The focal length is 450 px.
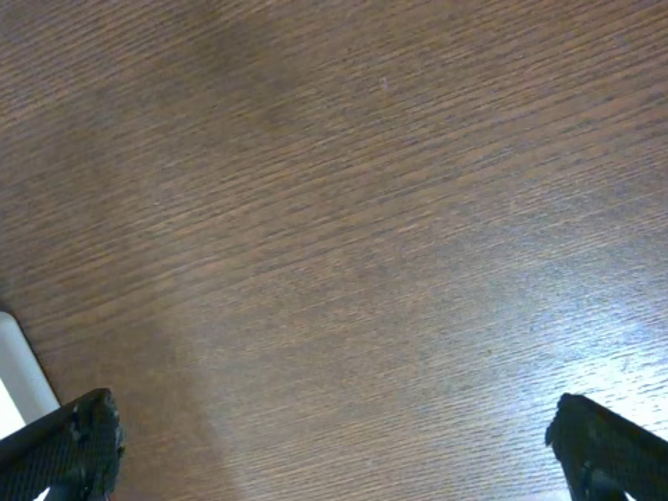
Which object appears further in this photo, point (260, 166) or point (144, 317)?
point (144, 317)

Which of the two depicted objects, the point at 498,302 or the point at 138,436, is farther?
the point at 138,436

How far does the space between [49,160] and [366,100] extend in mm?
151

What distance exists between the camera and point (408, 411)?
0.22 meters

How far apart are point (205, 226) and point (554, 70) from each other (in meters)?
0.17

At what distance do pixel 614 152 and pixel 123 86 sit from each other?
0.21m

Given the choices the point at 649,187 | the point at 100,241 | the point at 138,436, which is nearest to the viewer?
the point at 649,187

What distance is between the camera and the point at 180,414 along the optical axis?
0.23 meters

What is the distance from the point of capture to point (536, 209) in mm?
196

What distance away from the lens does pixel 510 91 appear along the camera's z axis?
0.614 feet

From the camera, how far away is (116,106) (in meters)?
0.20

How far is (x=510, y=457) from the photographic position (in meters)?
0.22

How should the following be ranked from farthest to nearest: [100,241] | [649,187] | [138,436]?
[138,436] → [100,241] → [649,187]

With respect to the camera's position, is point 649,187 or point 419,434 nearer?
point 649,187

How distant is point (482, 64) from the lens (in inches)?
7.32

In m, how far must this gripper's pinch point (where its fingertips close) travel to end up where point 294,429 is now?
0.15

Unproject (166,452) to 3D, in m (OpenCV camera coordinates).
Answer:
(-0.089, 0.108, 0.240)

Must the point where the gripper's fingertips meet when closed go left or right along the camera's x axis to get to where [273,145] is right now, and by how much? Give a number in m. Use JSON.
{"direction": "left", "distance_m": 0.027}

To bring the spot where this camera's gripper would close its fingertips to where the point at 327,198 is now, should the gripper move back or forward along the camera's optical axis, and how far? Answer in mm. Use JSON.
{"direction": "forward", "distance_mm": 108}

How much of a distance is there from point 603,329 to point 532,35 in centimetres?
13.2

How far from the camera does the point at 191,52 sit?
0.20 m

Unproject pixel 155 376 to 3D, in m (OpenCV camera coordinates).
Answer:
(-0.091, 0.064, 0.231)

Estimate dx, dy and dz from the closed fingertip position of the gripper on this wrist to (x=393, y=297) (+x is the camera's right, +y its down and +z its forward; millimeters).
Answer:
(27, -13, 115)

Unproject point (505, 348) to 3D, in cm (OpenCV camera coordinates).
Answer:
(8.0, 4.6, 21.1)

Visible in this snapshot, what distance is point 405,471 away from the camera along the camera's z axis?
0.23 metres

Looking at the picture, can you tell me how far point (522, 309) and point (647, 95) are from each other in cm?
10.3

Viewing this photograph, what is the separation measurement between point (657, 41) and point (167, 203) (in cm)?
21.9
